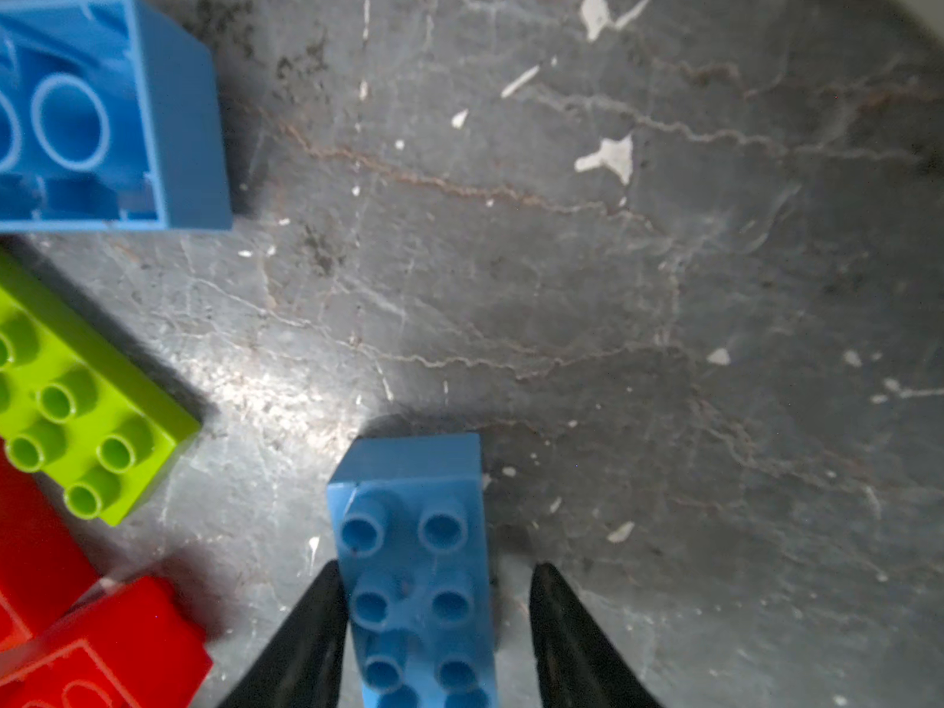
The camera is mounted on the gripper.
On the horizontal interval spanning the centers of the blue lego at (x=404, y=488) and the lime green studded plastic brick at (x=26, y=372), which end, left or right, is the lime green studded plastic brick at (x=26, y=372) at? Left.
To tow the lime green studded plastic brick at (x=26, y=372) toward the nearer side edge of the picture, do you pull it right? No.
